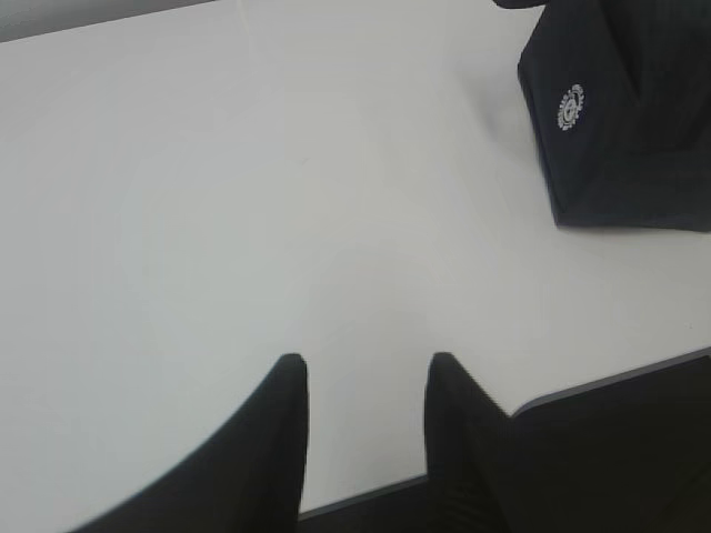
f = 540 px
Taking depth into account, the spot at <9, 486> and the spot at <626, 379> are 16.2 inches apart.
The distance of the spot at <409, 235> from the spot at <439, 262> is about 1.4 inches.
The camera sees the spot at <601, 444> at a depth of 13.8 inches.
